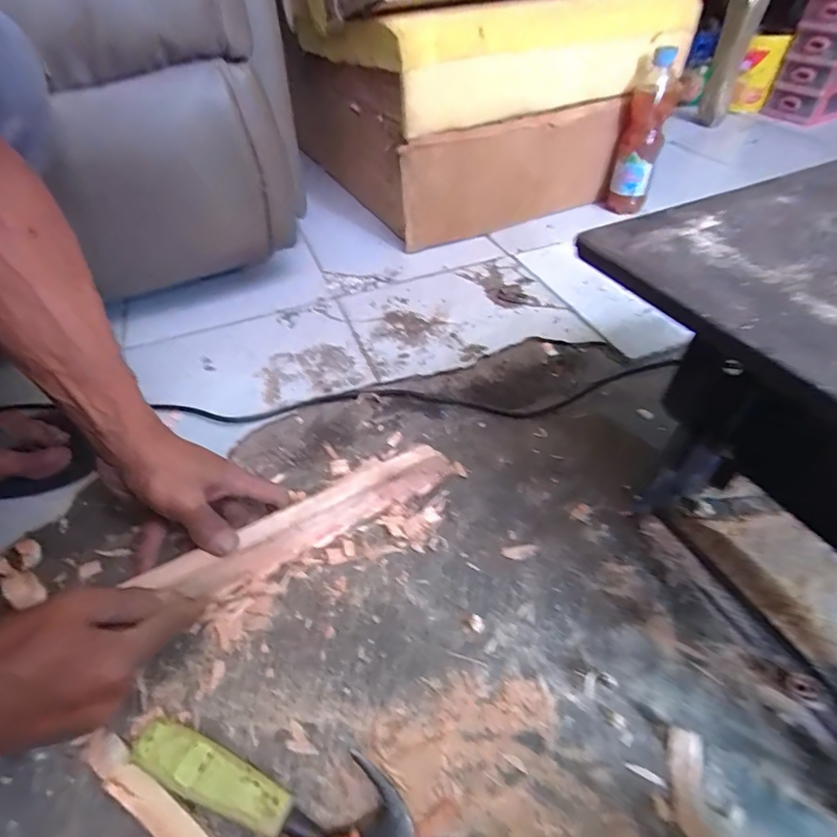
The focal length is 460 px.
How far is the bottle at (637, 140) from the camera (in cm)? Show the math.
Edges: (671, 46), (616, 213)
True size ≈ 29.7 cm
Apparent size = √((671 − 616)² + (213 − 46)²) = 176 px
Depth = focal length × true size / apparent size = 460 × 29.7 / 176 = 77.6 cm
